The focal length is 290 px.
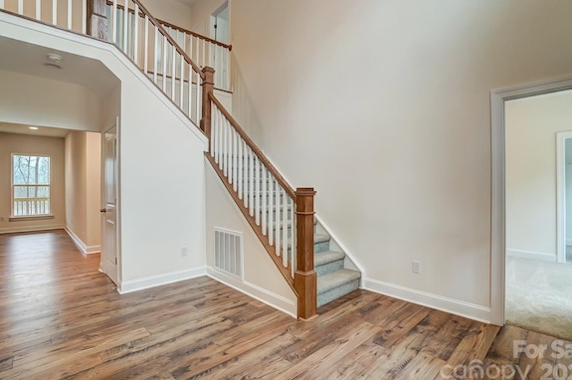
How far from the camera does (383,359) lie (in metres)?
2.05

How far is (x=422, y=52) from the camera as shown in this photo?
2872 mm

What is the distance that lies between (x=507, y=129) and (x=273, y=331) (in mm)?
5106

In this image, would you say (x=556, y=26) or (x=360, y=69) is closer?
(x=556, y=26)

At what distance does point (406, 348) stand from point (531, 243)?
13.0 ft

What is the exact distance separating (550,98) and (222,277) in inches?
221

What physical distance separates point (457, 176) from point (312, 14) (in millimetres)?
2871

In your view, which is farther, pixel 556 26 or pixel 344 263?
pixel 344 263

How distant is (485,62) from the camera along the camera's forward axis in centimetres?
249

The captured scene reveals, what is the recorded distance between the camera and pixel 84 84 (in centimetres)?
390

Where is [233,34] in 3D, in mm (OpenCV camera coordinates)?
(-971, -2894, 5449)

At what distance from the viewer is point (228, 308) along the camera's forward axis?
295 centimetres

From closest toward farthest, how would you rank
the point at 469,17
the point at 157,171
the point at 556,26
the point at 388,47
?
the point at 556,26
the point at 469,17
the point at 388,47
the point at 157,171

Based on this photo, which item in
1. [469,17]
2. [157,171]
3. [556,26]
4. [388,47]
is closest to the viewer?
[556,26]

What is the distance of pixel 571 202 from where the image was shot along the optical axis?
547 cm

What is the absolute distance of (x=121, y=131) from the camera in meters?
3.45

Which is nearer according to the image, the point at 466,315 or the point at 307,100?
the point at 466,315

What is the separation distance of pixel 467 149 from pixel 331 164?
156 cm

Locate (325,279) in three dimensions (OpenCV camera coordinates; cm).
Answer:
(44, 98, 321)

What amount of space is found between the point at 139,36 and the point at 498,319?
6652 millimetres

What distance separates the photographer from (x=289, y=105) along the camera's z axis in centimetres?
431

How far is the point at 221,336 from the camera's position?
2415mm

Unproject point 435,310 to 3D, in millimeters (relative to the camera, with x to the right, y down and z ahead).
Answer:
(1448, 1170, 2782)
